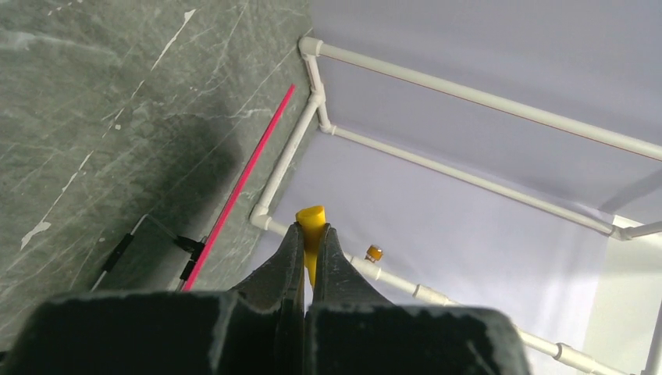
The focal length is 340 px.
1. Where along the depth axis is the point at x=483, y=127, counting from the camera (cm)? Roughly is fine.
Around 82cm.
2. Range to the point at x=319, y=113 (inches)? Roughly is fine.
Around 38in.
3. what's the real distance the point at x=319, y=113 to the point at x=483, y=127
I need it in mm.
Around 440mm.
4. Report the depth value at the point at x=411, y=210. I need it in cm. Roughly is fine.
Around 98cm.
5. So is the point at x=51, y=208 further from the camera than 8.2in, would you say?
Yes.
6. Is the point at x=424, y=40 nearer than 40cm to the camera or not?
No.
